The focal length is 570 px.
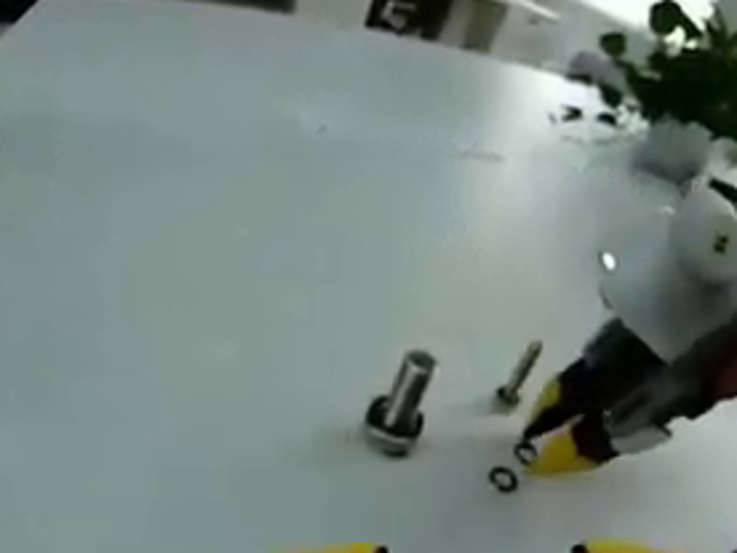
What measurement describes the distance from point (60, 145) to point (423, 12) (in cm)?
341.0

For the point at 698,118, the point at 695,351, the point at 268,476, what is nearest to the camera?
the point at 695,351

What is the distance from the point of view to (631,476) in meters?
0.356

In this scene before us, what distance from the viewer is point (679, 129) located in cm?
93.4

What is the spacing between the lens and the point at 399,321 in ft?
1.415

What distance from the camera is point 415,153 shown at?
27.16 inches

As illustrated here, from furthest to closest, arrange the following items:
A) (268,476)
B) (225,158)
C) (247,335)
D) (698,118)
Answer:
(698,118) > (225,158) > (247,335) > (268,476)

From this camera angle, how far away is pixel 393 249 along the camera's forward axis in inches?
20.02

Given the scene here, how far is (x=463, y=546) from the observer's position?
29.0 centimetres

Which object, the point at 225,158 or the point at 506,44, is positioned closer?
the point at 225,158

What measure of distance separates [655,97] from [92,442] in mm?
1013

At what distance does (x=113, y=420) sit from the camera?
0.298 m

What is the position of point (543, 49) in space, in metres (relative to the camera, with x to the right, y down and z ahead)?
(1.139, -1.563, 3.505)

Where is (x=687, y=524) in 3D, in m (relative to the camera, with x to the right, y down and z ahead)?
(0.220, 0.178, 0.327)

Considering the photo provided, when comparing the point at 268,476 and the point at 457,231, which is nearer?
the point at 268,476

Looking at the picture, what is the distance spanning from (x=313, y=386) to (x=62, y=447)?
0.165 meters

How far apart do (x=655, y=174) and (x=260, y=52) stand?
74.9 cm

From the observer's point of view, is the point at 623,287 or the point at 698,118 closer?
the point at 623,287

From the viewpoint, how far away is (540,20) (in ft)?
10.784

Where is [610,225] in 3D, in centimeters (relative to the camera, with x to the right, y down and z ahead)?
(31.6, -6.9, 69.6)

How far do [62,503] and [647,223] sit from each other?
1.082 feet

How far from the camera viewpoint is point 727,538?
32.1 cm

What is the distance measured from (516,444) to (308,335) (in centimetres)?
16.2
